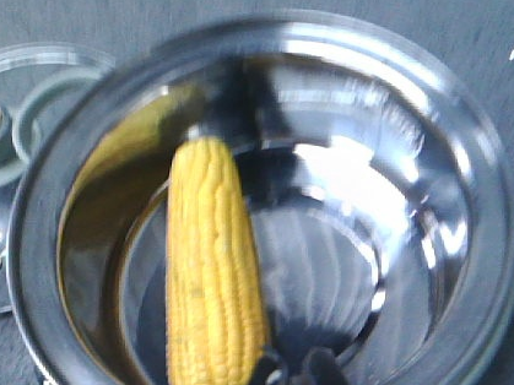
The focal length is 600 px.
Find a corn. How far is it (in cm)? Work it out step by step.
Position in the image: (217, 330)
Endpoints: (167, 273), (257, 272)
Size in the image = √((257 − 167)² + (273 − 272)²) = 90 px
Real size ≈ 4.8 cm
Depth = focal length × real size / size in the image = 600 × 4.8 / 90 = 32.0 cm
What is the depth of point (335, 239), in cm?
38.5
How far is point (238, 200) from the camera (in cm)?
34.4
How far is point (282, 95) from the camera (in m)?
0.359
